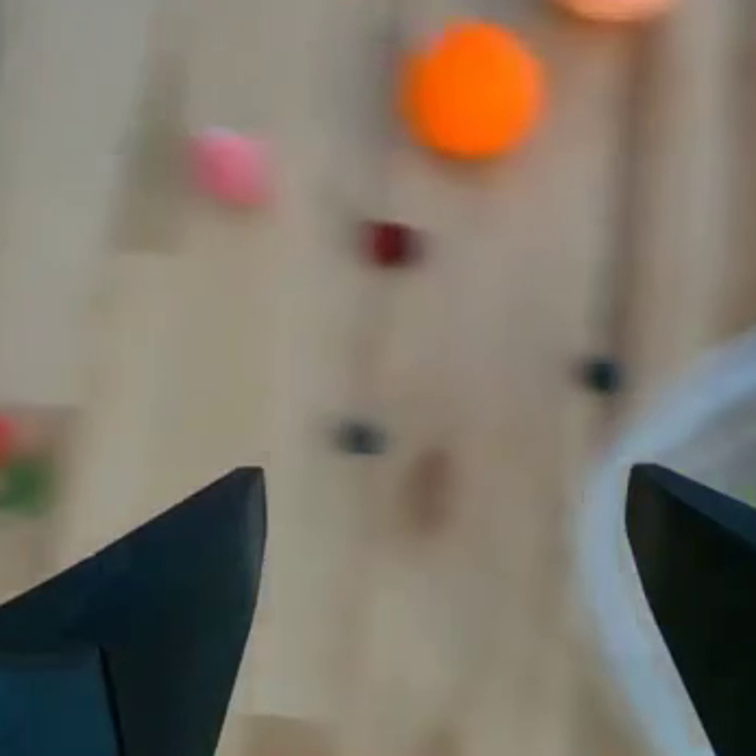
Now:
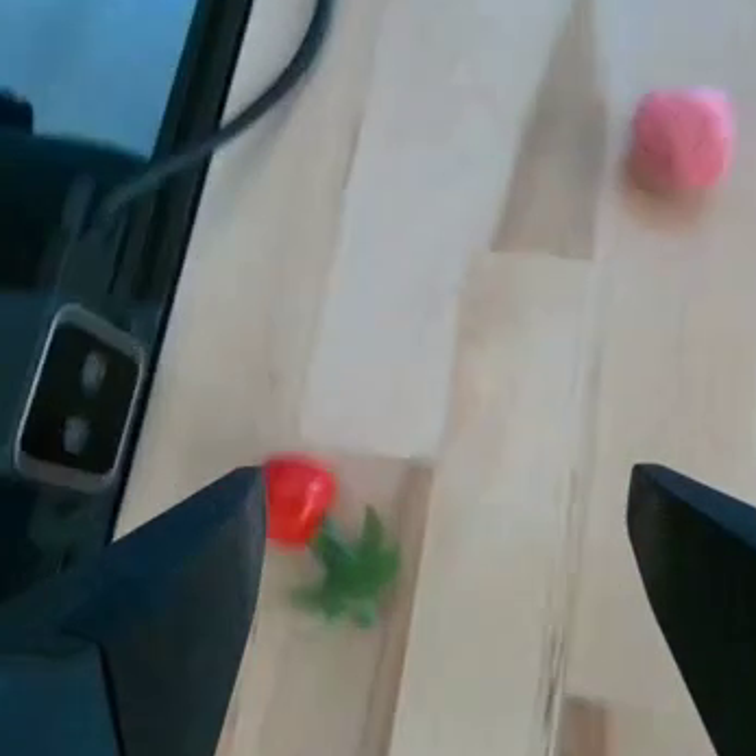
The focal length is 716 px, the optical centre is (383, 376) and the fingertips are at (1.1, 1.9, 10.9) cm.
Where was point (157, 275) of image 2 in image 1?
out of view
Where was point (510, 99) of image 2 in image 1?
[111, 131]
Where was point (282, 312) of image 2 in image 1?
out of view
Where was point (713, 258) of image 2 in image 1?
[256, 251]
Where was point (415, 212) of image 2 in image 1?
[52, 224]
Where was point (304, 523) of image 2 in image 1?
out of view
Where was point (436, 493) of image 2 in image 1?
[84, 429]
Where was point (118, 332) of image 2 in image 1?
out of view
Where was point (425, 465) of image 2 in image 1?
[76, 410]
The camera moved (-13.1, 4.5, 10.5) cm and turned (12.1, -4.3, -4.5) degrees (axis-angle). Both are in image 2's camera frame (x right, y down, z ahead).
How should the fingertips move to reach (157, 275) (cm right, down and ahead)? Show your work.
In image 1: out of view, so can't triangulate
Depth ~ 23.0 cm
Right of the camera = (x - centre x) * depth / focal length = (157 - 383) * 23.0 / 716 = -7.3 cm
Down from the camera = (y - centre y) * depth / focal length = (275 - 376) * 23.0 / 716 = -3.2 cm
Offset = (right, down, depth) - fingertips = (-7.3, -3.2, 23.0) - (1.1, 1.9, 10.9) = (-8.4, -5.1, 12.1) cm
If I closed now, would that point be between the fingertips? no
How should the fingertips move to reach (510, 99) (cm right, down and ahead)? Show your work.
In image 1: (111, 131)
Lens distortion: small
Without the rotation = (111, 131) rotated by (-12.1, 4.3, 4.5) degrees = (195, 278)
Parallax in x = 195 - 510 = -315 px
Pixels from centre = 195 - 383 = -188 px
Depth = (focal length * move right - pixels from centre * move ahead) / parallax = (716 * (-13.1) - (-188) * 10.5) / (-315) = (-9379.6 - (-1974)) / (-315) = -7405.6 / (-315) = 23.5 cm
Right of the camera = (x - centre x) * depth / focal length = (510 - 383) * 23.5 / 716 = 4.2 cm
Down from the camera = (y - centre y) * depth / focal length = (99 - 376) * 23.5 / 716 = -9.1 cm
Offset = (right, down, depth) - fingertips = (4.2, -9.1, 23.5) - (1.1, 1.9, 10.9) = (3.1, -11.0, 12.6) cm
If I closed now, would that point be between the fingertips? no
